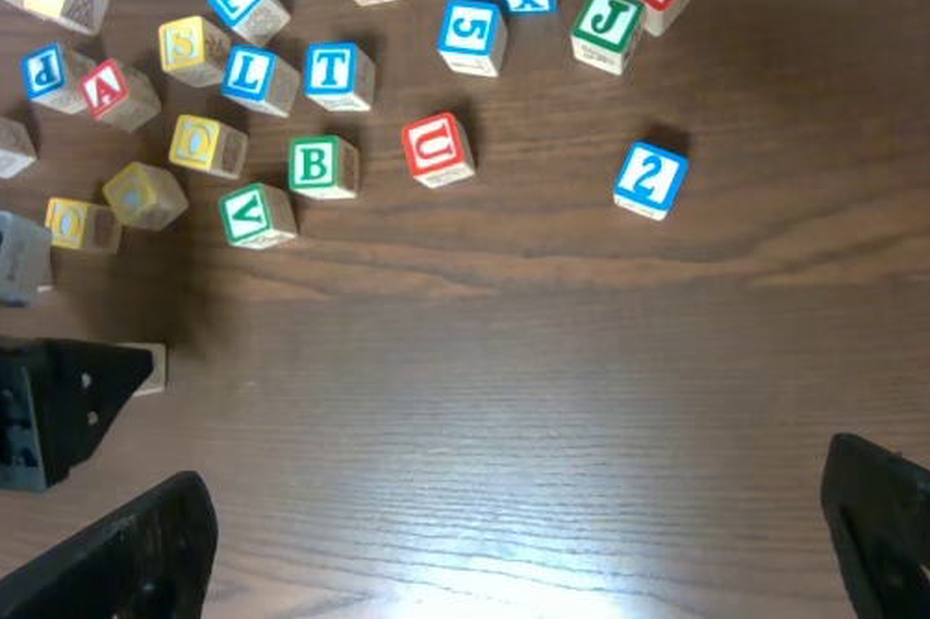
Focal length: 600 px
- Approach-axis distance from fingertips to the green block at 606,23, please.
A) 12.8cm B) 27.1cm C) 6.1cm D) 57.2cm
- B) 27.1cm
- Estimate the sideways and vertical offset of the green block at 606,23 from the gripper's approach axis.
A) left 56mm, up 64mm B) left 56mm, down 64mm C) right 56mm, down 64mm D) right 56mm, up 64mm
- D) right 56mm, up 64mm
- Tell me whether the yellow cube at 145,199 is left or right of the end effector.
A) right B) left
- B) left
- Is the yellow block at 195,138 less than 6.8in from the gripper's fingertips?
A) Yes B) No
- B) No
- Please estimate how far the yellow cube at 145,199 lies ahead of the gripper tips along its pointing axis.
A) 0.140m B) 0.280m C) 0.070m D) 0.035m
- B) 0.280m
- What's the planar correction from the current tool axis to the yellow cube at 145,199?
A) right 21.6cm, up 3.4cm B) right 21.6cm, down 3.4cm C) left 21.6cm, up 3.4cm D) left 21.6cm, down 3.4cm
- D) left 21.6cm, down 3.4cm
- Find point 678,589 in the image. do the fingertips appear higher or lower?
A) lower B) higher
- B) higher
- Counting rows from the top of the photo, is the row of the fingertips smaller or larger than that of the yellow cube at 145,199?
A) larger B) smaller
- A) larger
